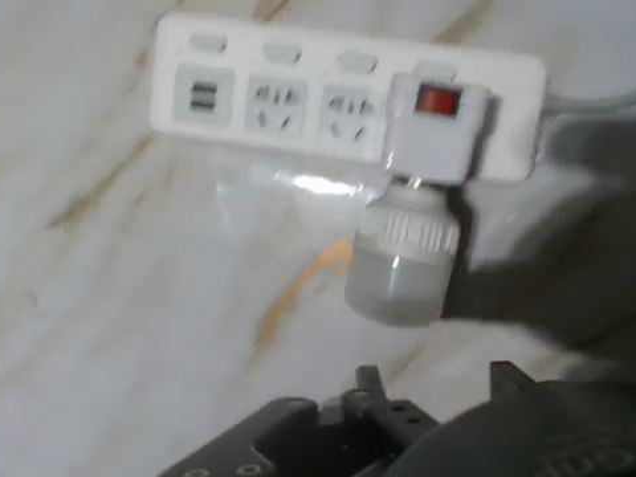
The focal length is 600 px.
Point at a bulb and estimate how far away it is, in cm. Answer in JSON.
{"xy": [407, 236], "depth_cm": 27.0}
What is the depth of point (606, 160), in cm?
34.2
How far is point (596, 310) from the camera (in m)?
0.35
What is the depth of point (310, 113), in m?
0.33
